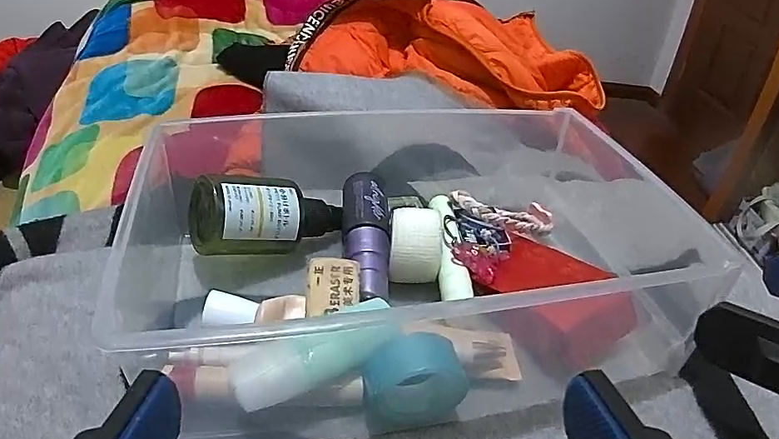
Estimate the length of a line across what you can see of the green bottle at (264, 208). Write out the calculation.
Real size ≈ 3.9 cm
Edges: (264, 177), (264, 253)
Size in the image = 253 − 177 = 76 px
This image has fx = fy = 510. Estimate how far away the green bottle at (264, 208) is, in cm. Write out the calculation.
Distance = focal length × real size / size in the image = 510 × 3.9 / 76 = 26.2 cm
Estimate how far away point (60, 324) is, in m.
0.223
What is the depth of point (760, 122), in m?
1.118
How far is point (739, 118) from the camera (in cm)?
172.4
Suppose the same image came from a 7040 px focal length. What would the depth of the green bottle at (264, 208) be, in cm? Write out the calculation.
Distance = focal length × real size / size in the image = 7040 × 3.9 / 76 = 361.3 cm
